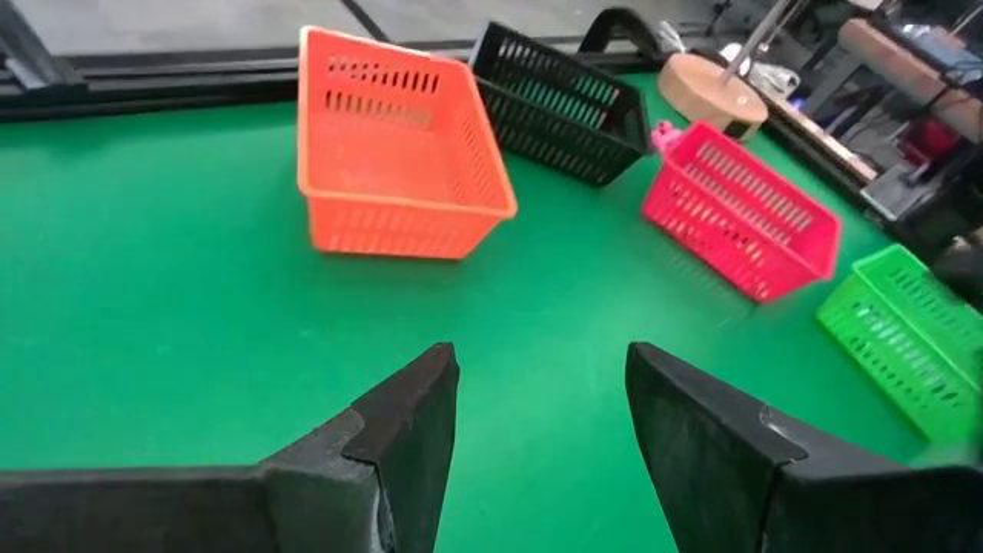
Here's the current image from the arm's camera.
Operator: how far left right up down to get on the black basket at <550, 85>
Robot: Right: 1.5 inches, then up: 2.7 inches.
Operator: The orange basket at <401, 168>, left of the hand or right of it?
Robot: Left.
Operator: From the end effector's own viewpoint, up or down to point at the orange basket at <401, 168>?
Robot: Up.
Operator: Along the direction of approach, how far does the orange basket at <401, 168> lie ahead of the tips?
Robot: 10.2 inches.
